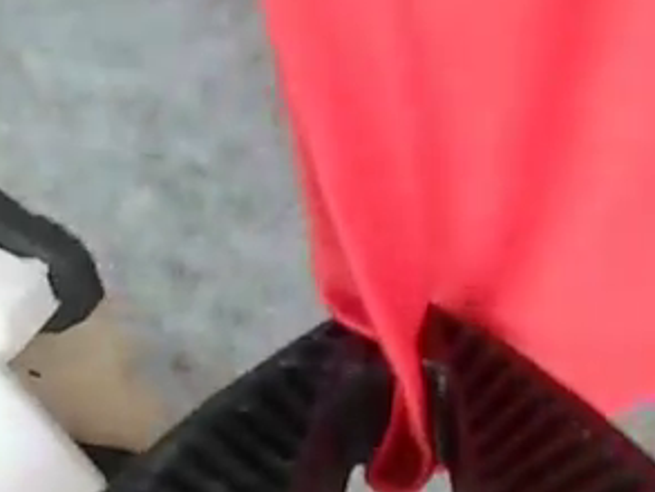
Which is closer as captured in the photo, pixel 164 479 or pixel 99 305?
pixel 164 479

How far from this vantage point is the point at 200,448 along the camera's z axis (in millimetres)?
104

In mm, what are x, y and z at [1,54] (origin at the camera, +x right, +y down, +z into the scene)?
(-46, -28, 152)

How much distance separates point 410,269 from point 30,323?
2.78 inches

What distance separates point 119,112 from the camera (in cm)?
15.2

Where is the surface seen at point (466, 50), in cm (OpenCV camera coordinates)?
(1.6, -2.3, 12.0)

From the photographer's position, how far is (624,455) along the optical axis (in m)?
0.098

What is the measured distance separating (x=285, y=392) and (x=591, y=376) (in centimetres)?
4.7

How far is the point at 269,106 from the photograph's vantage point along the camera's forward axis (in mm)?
144

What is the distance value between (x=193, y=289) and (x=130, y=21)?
0.046 m

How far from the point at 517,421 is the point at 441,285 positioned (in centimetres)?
2.9

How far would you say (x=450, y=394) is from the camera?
0.382 feet

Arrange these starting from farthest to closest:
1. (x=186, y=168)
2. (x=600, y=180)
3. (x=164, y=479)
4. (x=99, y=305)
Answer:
1. (x=99, y=305)
2. (x=186, y=168)
3. (x=600, y=180)
4. (x=164, y=479)

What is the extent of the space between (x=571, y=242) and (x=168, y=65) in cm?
6.1

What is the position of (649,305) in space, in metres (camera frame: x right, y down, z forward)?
(0.042, 0.008, 0.130)

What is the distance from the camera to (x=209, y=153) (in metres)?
0.151

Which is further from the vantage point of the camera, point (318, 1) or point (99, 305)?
point (99, 305)

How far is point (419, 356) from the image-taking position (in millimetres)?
127

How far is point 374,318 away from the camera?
0.127 m

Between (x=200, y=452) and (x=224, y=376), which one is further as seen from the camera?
(x=224, y=376)

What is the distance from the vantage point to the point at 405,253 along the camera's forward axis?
12.9cm

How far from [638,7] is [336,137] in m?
0.039

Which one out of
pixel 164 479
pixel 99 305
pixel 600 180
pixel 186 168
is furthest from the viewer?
pixel 99 305
